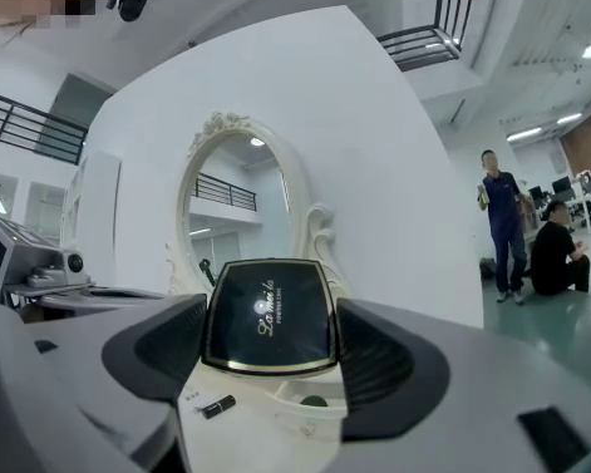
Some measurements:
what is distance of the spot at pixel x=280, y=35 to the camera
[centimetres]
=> 52.3 centimetres
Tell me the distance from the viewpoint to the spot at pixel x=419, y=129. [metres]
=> 0.394 metres
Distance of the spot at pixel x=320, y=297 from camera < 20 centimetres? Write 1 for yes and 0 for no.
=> 1
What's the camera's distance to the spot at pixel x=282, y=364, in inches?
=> 3.9 inches
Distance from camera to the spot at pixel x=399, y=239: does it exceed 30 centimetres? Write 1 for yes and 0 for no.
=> 1
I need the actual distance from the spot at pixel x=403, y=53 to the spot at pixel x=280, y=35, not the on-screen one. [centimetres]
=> 254.0 centimetres
